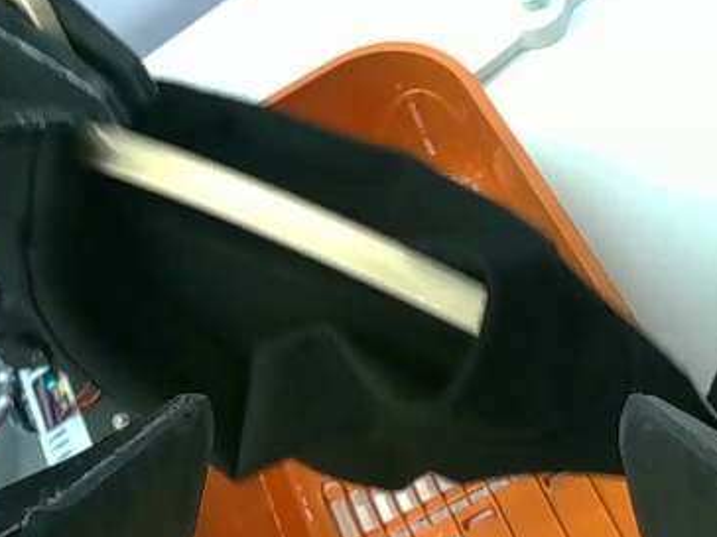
The range from the camera to the spot at (335, 296) is 24.8 centimeters.
The difference in camera distance, the spot at (10, 48) minus the spot at (54, 508), is 12.7 centimeters.
For the spot at (428, 209) versus the spot at (651, 207), closer to the camera is the spot at (428, 209).
The range from the camera to the spot at (335, 40) is 76.5 centimeters.
Relative to the camera, the spot at (233, 166) sits at a depth of 25.7 centimeters.
The segment joining the spot at (428, 209) and the spot at (335, 40) has a length of 56.0 centimeters.
